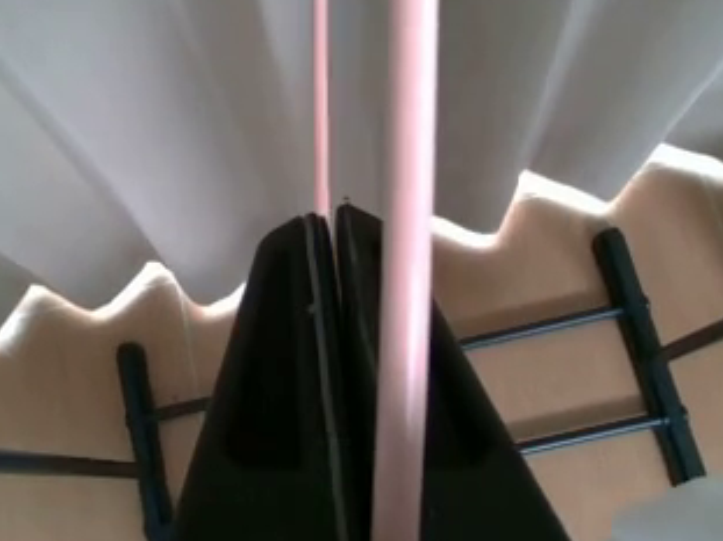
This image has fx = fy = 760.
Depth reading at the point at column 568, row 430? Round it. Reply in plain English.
About 1.14 m.
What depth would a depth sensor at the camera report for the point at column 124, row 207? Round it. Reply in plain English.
Looks like 0.80 m.
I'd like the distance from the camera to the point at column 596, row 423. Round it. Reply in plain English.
1.14 m, roughly.
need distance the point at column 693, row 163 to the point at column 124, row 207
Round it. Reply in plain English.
The distance is about 0.88 m.
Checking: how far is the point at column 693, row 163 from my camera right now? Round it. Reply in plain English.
The depth is 1.24 m.
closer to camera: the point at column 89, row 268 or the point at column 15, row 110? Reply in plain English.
Going with the point at column 15, row 110.
